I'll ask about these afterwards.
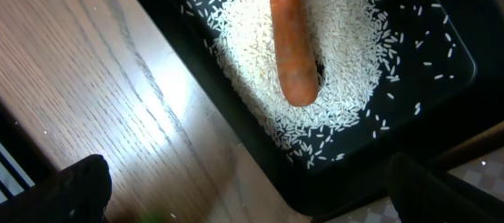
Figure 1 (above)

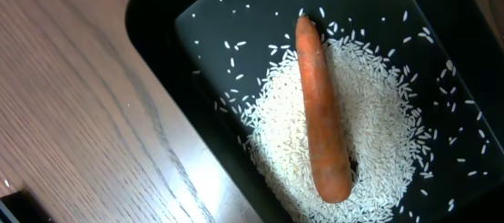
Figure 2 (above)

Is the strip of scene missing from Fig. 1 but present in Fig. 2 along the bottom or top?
Top

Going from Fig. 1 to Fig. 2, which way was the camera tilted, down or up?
Up

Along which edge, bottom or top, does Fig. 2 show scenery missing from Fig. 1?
Top

